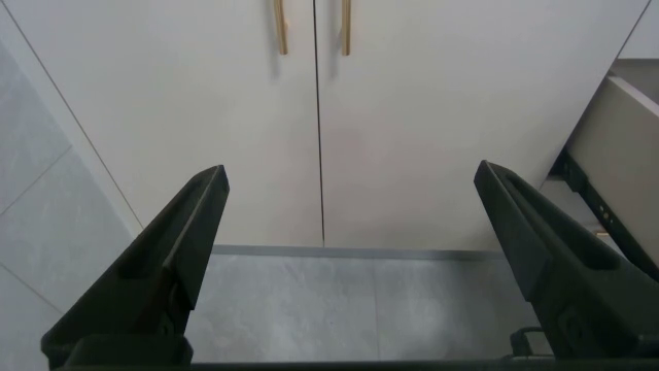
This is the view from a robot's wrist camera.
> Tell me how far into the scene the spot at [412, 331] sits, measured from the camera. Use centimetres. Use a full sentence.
Relative to the camera, the spot at [412, 331] sits at a depth of 77.8 cm.
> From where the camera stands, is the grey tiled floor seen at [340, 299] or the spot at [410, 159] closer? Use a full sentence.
In this photo, of the grey tiled floor seen at [340, 299] and the spot at [410, 159], the one closer to the camera is the spot at [410, 159].
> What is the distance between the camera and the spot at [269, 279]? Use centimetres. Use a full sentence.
The distance between the lens and the spot at [269, 279] is 87.1 cm.
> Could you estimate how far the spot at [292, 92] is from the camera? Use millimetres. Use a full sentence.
The spot at [292, 92] lies at roughly 513 mm from the camera.
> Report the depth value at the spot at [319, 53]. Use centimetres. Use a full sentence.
Measured from the camera, the spot at [319, 53] is 47.0 cm away.
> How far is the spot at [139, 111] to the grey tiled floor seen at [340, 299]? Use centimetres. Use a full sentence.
The direct distance between the spot at [139, 111] and the grey tiled floor seen at [340, 299] works out to 59.9 cm.
